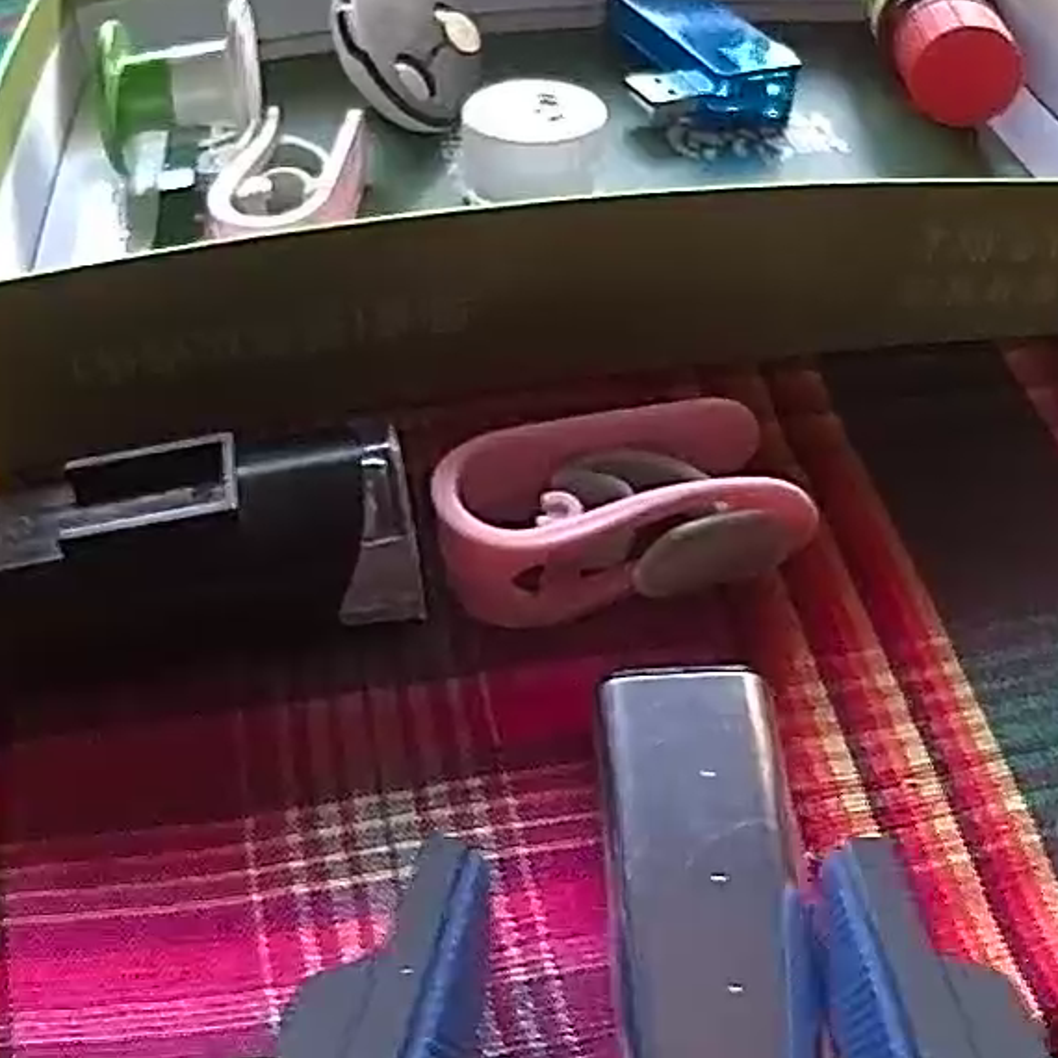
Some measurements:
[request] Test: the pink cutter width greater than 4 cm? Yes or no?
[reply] No.
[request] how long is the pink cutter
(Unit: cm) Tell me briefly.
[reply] Somewhere around 4.4 cm.
